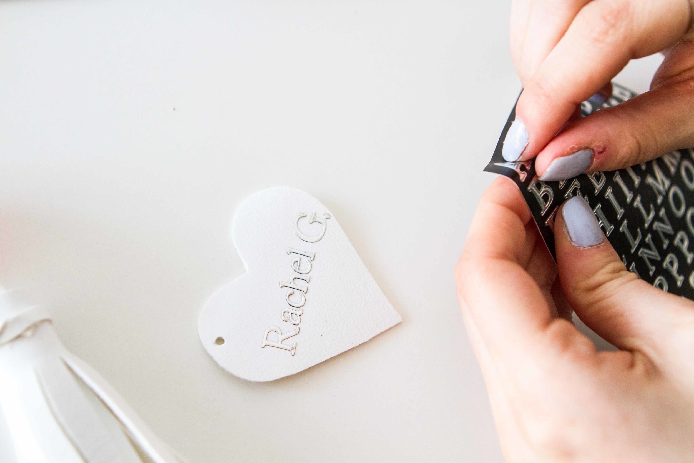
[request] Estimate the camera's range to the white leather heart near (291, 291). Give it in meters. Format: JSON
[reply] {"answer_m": 0.195}
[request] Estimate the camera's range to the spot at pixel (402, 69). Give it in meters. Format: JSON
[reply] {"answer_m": 0.235}
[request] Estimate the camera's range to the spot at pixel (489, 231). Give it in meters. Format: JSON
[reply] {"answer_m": 0.171}
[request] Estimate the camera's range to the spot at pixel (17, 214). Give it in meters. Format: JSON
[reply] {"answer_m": 0.200}
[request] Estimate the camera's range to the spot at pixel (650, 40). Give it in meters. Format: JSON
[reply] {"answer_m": 0.168}
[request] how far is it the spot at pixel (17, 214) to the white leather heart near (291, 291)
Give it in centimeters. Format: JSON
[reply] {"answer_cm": 9.8}
